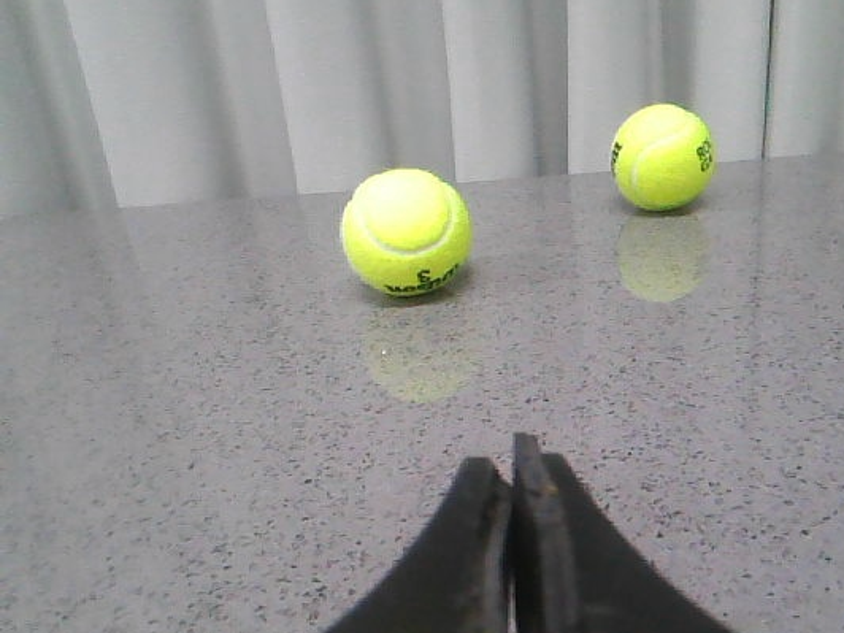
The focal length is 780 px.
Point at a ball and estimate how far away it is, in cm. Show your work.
Location: (406, 229)
Edge pixels: (341, 232), (470, 232)
Span in the image = 470 − 341 = 129 px
Real span ≈ 6.6 cm
Distance from the camera = focal length × real span ÷ span in the image = 780 × 6.6 ÷ 129 = 39.9 cm
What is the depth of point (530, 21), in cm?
60.3
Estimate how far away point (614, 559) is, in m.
0.09
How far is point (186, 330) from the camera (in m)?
0.41
